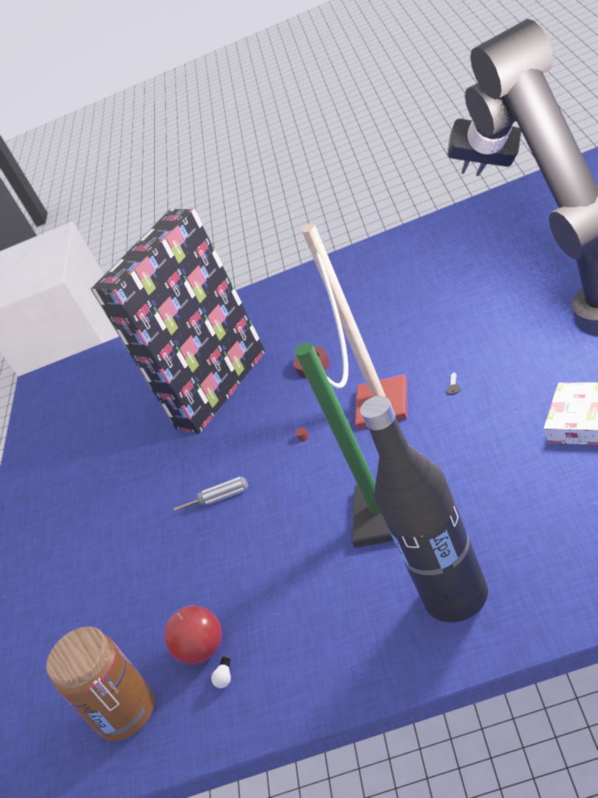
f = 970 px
Compute the depth of the jar located at (100, 683) in camera coordinates. Answer: 1.08 m
How do the surface at (34, 768) and the bottle located at (423, 520) compare, which is closer to the camera? Answer: The bottle located at (423, 520)
how far the bottle located at (423, 520) from the jar located at (100, 683) Answer: 0.40 m
How far does the camera sit from the surface at (431, 339)? Answer: 1.49 m
Could you estimate how far the box located at (181, 319) is from the camera? Answer: 1.46 m
Straight-line distance, the box located at (181, 319) to the surface at (431, 339)? Answer: 0.38 m
Which of the surface at (571, 115) and the surface at (171, 311) is the camera farther from? Answer: The surface at (571, 115)
Please tell me the depth of the key located at (453, 386) as seen from the camera. Answer: 1.38 m
